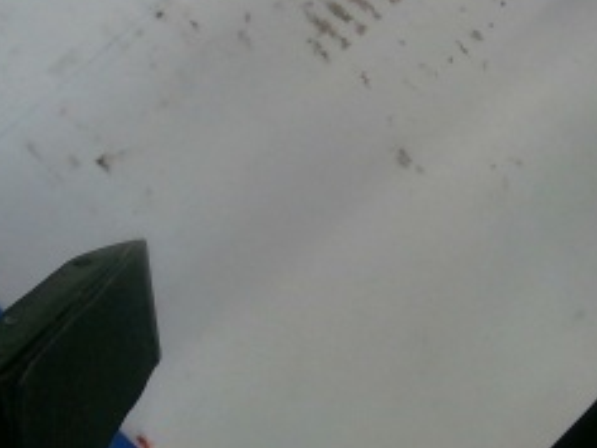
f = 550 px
Tell me: point 484,304 or point 1,439, which is nearer the camera?
A) point 484,304 B) point 1,439
=> B)
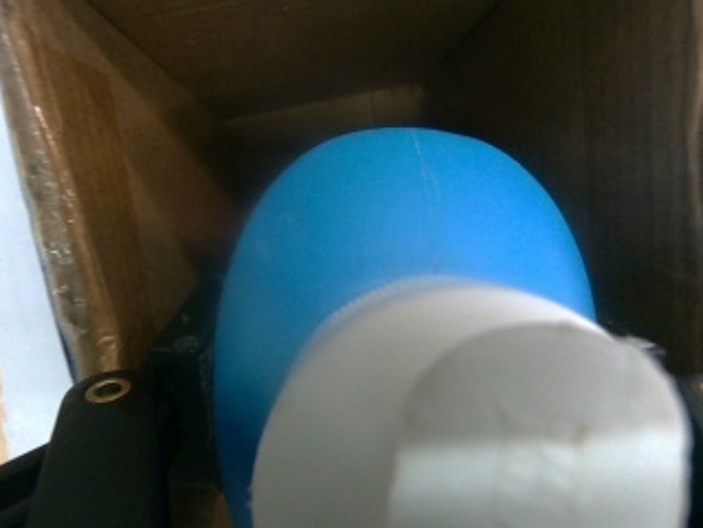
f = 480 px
Tell me: point 374,216 or point 431,500, which is nearer the camera?
A) point 431,500 B) point 374,216
=> A)
